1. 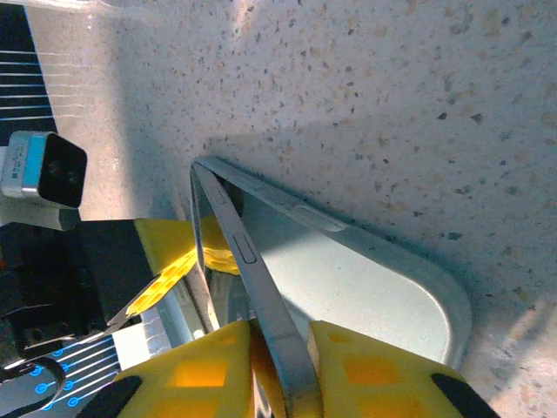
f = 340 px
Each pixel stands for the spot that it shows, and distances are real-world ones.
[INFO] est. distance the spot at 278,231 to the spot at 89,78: 304 mm.
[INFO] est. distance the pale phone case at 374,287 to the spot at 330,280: 21 mm.
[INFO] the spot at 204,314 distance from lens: 247 mm.
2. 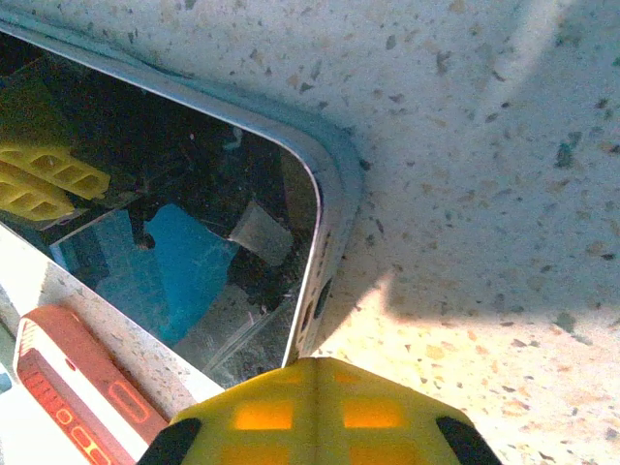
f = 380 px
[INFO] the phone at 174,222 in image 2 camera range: 95 mm.
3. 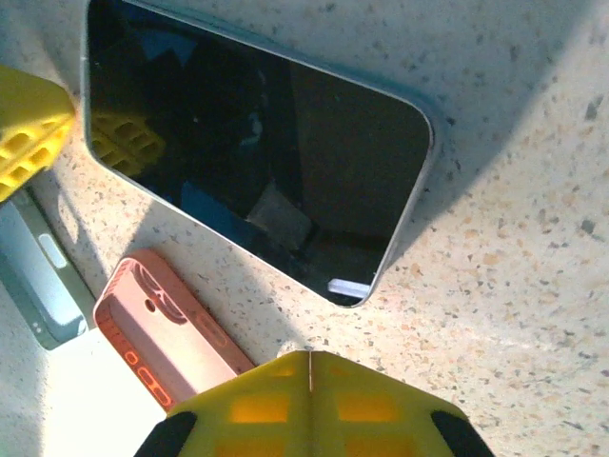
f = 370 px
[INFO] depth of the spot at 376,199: 120 mm.
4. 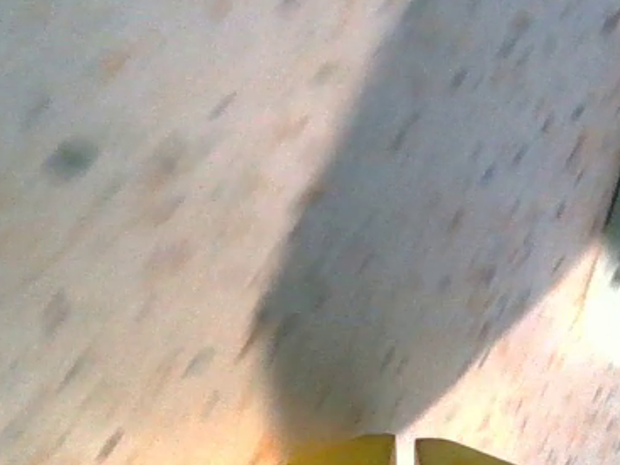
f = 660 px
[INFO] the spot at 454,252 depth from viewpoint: 88 mm.
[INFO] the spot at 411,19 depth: 70 mm.
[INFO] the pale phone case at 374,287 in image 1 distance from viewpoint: 116 mm.
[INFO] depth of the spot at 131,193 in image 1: 319 mm.
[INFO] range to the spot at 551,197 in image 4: 95 mm.
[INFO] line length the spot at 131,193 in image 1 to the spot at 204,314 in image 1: 144 mm.
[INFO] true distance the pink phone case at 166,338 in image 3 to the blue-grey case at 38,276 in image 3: 112 mm.
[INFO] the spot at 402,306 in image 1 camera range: 109 mm.
